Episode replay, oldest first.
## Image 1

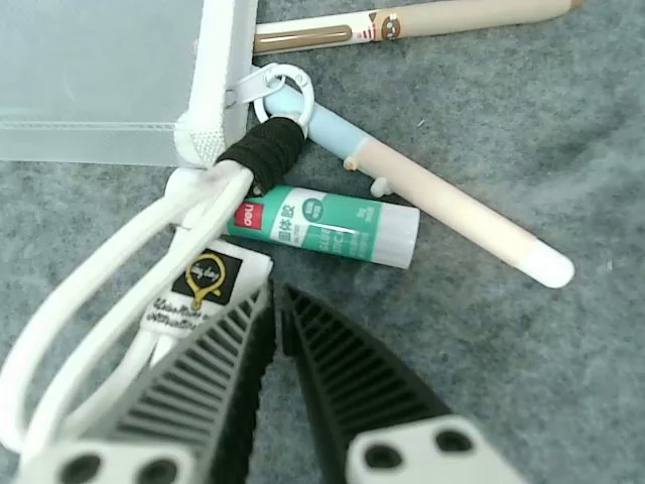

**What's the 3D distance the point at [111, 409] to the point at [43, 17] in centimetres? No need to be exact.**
about 19cm

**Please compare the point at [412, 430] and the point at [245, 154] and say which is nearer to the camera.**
the point at [412, 430]

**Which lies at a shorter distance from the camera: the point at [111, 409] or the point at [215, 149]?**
the point at [111, 409]

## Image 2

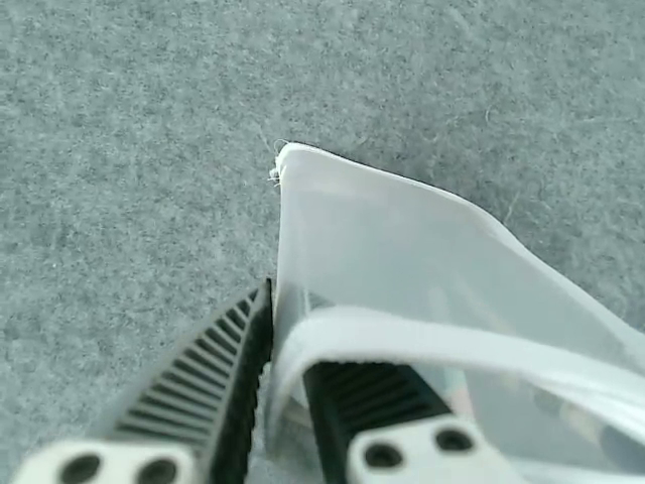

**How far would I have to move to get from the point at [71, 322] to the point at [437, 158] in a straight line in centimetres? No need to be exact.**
about 26cm

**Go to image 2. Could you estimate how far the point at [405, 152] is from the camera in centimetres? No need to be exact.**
about 32cm

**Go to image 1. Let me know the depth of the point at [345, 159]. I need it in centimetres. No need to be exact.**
about 17cm

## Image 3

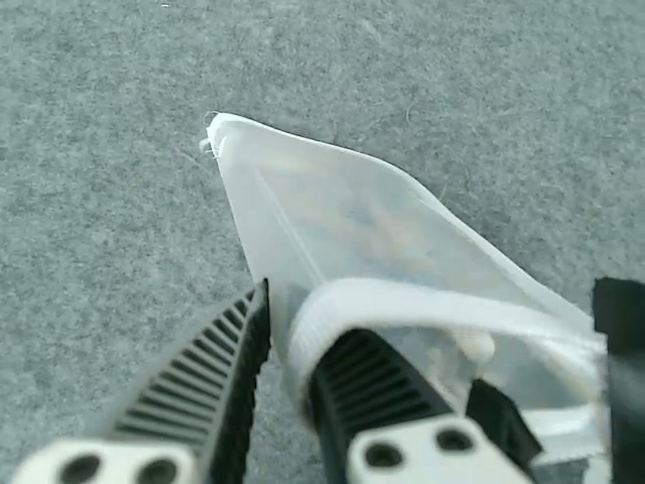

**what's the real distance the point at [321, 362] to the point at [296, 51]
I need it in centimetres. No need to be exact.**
about 31cm

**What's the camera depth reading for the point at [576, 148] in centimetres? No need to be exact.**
about 38cm

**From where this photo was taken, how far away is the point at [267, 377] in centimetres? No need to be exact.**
about 28cm

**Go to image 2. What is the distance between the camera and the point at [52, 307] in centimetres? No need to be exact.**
about 27cm

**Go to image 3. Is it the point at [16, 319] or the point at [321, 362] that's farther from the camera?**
the point at [16, 319]

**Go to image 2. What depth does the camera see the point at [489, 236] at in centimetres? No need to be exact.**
about 31cm

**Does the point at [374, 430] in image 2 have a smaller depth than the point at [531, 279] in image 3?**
yep

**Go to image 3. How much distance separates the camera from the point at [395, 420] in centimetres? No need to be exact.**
about 8cm

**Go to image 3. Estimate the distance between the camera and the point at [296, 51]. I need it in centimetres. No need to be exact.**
about 36cm

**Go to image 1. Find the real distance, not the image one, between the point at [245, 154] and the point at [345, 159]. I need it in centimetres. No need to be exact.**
about 4cm

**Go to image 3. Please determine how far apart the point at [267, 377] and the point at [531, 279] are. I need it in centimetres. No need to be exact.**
about 20cm

